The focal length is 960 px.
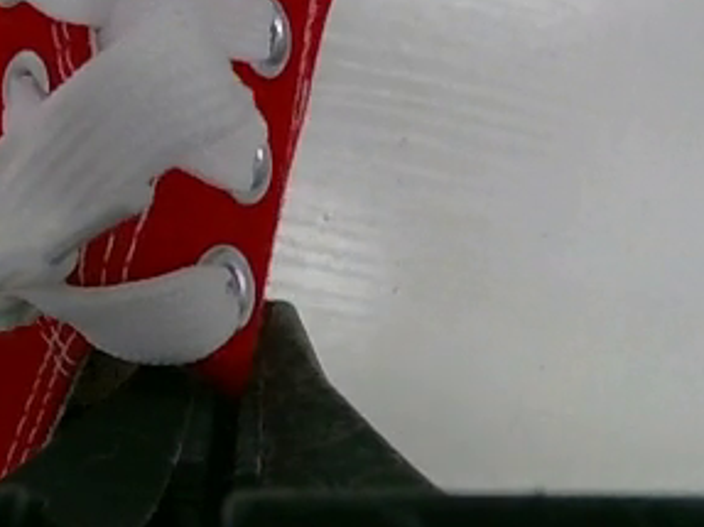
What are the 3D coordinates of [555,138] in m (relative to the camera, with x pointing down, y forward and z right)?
(-0.029, 0.222, 0.046)

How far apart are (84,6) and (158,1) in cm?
1.6

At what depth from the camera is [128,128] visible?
0.107 meters

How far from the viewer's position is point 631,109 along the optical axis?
0.226 meters

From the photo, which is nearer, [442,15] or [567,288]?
[442,15]

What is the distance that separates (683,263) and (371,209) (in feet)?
0.287

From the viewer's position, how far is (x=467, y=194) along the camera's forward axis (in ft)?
0.719

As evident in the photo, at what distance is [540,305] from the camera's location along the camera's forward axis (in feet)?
0.780

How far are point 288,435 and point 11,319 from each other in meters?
0.051

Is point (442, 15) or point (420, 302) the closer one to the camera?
point (442, 15)

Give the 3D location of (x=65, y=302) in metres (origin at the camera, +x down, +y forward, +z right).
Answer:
(0.005, 0.111, -0.034)

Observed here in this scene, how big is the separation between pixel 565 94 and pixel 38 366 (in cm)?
13.6

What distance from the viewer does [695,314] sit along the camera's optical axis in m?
0.256

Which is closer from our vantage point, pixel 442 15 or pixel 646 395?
pixel 442 15

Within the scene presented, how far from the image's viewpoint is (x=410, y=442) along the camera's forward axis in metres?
0.239

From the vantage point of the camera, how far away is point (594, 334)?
0.810ft

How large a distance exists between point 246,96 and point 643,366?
17.5 centimetres

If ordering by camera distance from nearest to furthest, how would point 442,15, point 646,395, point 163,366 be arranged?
point 163,366
point 442,15
point 646,395

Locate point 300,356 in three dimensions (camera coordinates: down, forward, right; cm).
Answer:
(1.1, 11.6, -0.6)

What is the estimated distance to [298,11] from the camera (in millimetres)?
118

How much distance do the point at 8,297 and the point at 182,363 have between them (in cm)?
2.5

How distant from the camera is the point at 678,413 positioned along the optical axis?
0.267m

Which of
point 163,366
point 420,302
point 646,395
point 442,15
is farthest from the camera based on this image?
point 646,395
